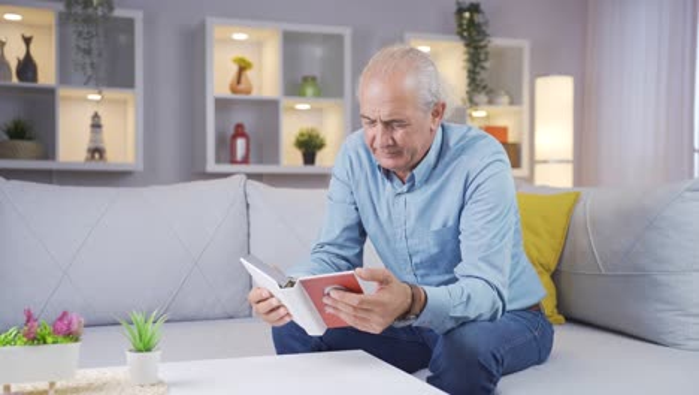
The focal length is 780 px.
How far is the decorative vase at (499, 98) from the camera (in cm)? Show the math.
Opposite edges: (491, 97), (510, 97)
Real span: about 11.3 cm
Apparent span = 510 - 491 = 19 px
Distance = focal length * real span / apparent span = 780 * 11.3 / 19 = 463.9 cm
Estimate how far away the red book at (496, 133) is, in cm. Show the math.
Opposite edges: (482, 128), (508, 128)
Real span: about 15.2 cm
Apparent span = 508 - 482 = 26 px
Distance = focal length * real span / apparent span = 780 * 15.2 / 26 = 456.0 cm
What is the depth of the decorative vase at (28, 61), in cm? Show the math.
Opposite edges: (26, 35), (26, 82)
Real span: about 22.8 cm
Apparent span = 82 - 35 = 47 px
Distance = focal length * real span / apparent span = 780 * 22.8 / 47 = 378.4 cm
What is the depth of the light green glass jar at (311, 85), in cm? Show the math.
Opposite edges: (309, 74), (309, 97)
Real span: about 11.9 cm
Apparent span = 97 - 74 = 23 px
Distance = focal length * real span / apparent span = 780 * 11.9 / 23 = 403.6 cm
